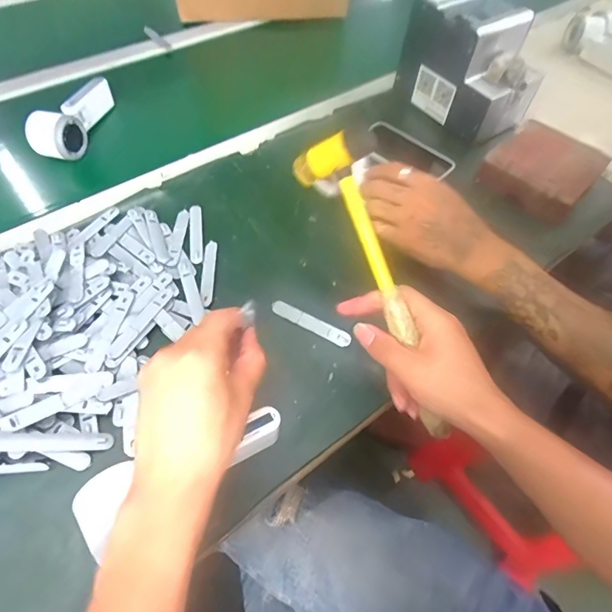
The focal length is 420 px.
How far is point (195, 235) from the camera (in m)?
0.524
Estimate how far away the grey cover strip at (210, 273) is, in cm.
49.6
